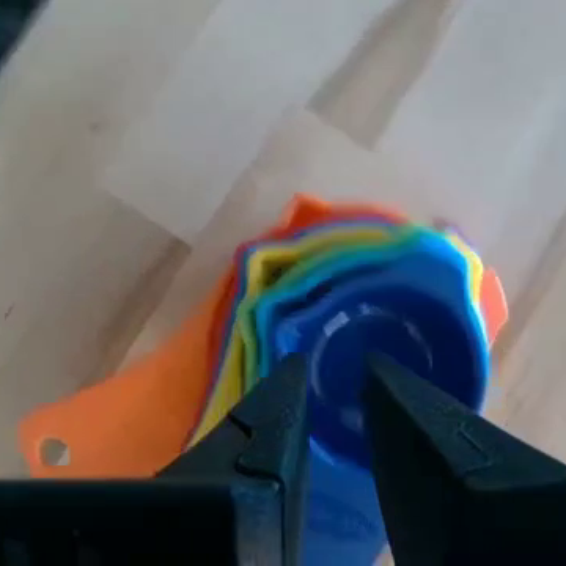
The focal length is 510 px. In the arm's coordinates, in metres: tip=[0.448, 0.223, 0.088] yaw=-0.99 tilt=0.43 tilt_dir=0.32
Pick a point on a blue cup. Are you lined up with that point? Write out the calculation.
Blue cup: at (368, 340)
Where the gripper would land: (322, 361)
Gap right in the image: about 0.012 m
Gap up in the image: about 0.005 m
Image right, in the arm's axes = (cos(yaw), sin(yaw)) = (cos(-0.99), sin(-0.99)) = (0.549, -0.836)
Image up, in the arm's axes = (-sin(yaw), cos(yaw)) = (0.836, 0.549)
Move = gap right * image right + gap up * image up = 0.012 * (0.549, -0.836) + 0.005 * (0.836, 0.549) = (0.011, -0.007) m
New position = tip + move = (0.448, 0.223) + (0.011, -0.007) = (0.459, 0.216) m
Distance to move = sqrt(0.011^2 + (-0.007)^2) = 0.013 m
Lined up (within 0.02 m)? 0.013 < 0.02, so yes
